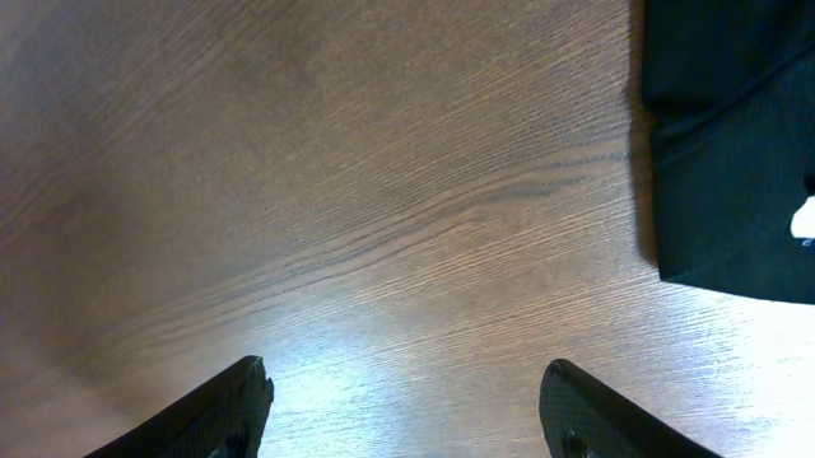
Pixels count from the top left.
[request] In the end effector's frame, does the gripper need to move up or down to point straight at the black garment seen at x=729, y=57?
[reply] up
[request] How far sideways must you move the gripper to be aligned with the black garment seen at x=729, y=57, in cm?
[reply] 14.7 cm to the right
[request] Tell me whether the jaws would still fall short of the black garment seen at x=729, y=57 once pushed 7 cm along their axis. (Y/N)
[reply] Y
